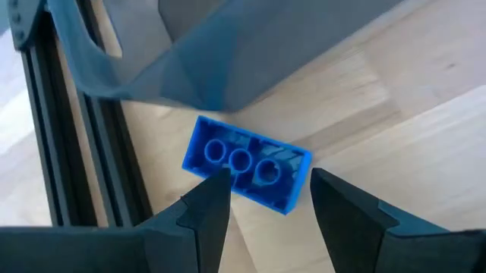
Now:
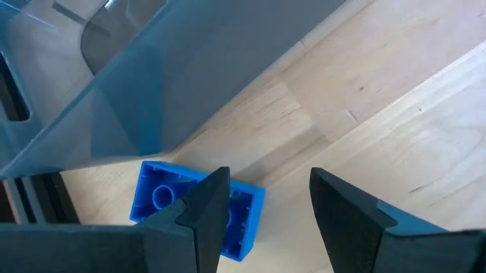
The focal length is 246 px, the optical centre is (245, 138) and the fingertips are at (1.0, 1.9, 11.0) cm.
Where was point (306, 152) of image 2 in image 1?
[376, 125]
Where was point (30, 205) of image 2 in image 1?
[98, 130]
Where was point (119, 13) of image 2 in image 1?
out of view
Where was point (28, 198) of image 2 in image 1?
[97, 122]
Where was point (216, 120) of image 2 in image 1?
[285, 85]
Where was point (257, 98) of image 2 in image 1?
[332, 68]
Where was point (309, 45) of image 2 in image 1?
[397, 17]
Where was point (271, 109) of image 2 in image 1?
[345, 79]
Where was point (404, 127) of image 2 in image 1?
out of view
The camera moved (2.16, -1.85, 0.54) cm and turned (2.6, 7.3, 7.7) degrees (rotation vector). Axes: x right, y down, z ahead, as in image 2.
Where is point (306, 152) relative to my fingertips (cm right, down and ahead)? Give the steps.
In image 1: (376, 125)
Lens distortion: small
Without the rotation = (376, 125) rotated by (-2.6, -7.3, -7.7) degrees = (336, 122)
Disparity in x = 336 - 306 = 30 px
Pixels from centre = 336 - 245 = 91 px
Depth = (focal length * move right - pixels from centre * move ahead) / disparity = (246 * 2.16 - 91 * 0.54) / 30 = (531.36 - 49.14) / 30 = 482.22 / 30 = 16.1 cm
Right of the camera = (x - centre x) * depth / focal length = (306 - 245) * 16.1 / 246 = 4.0 cm
Down from the camera = (y - centre y) * depth / focal length = (152 - 138) * 16.1 / 246 = 0.9 cm
Offset = (right, down, depth) - fingertips = (4.0, 0.9, 16.1) - (1.0, 1.9, 11.0) = (3.0, -1.0, 5.1) cm
Between the fingers? no
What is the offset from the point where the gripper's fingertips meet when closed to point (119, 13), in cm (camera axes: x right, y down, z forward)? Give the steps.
In image 1: out of view, so can't triangulate
Depth: about 19.4 cm
Right of the camera: about -10.0 cm
Down from the camera: about -10.0 cm
Offset = (right, down, depth) - fingertips = (-10.0, -10.0, 19.4) - (1.0, 1.9, 11.0) = (-11.0, -11.9, 8.4) cm
Between the fingers? no
